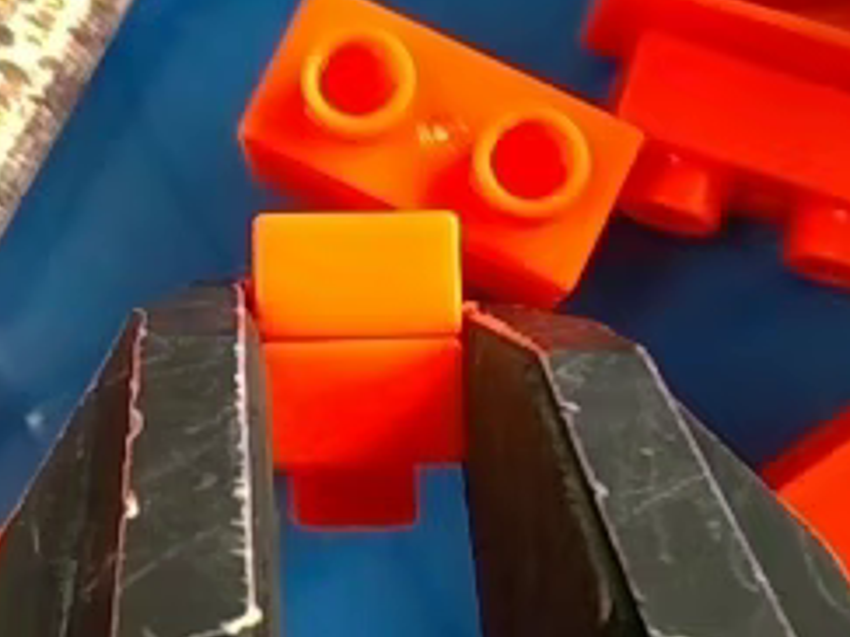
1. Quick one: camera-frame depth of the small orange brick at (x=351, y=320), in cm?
Somewhere near 10.8 cm.
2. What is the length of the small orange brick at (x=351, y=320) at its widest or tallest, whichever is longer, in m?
Around 0.016 m long.
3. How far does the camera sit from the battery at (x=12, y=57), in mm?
About 125 mm.
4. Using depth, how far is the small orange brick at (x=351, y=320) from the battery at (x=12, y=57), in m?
Roughly 0.041 m.
